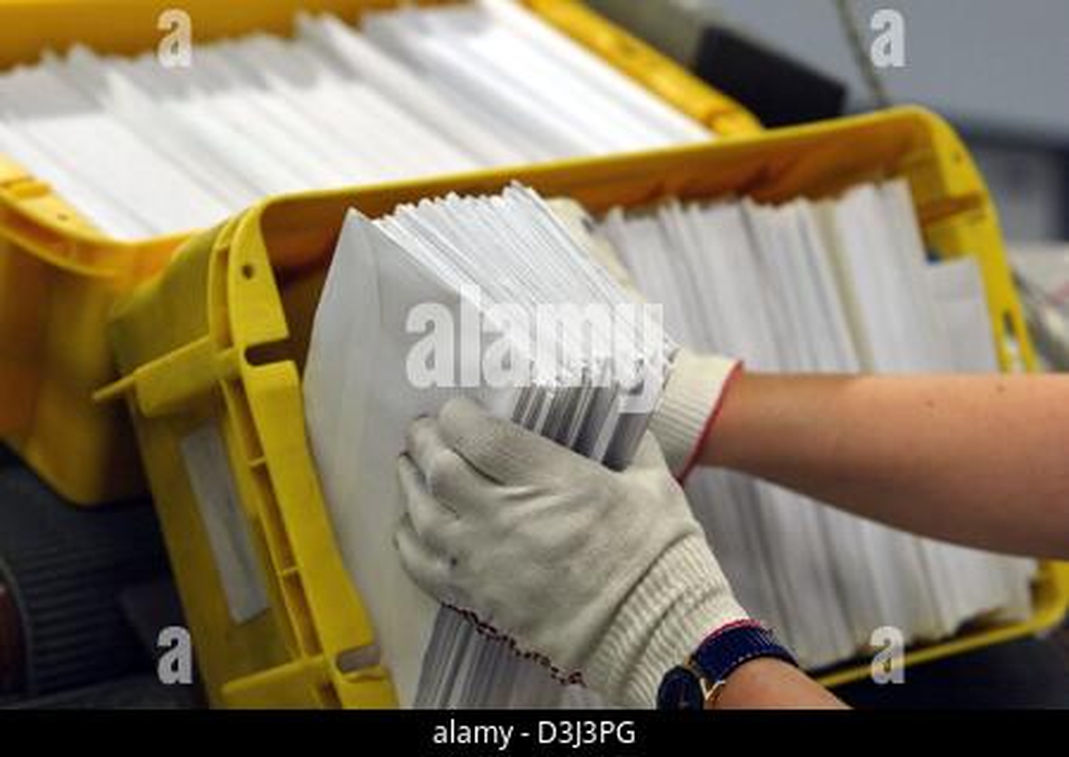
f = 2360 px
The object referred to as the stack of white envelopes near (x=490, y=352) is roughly 9.7 inches long.
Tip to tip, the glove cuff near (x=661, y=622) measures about 3.2 inches.
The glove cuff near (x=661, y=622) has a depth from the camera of 42.6 inches.
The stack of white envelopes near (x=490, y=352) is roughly 6.2 inches across.
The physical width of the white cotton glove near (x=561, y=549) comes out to 4.4 inches.
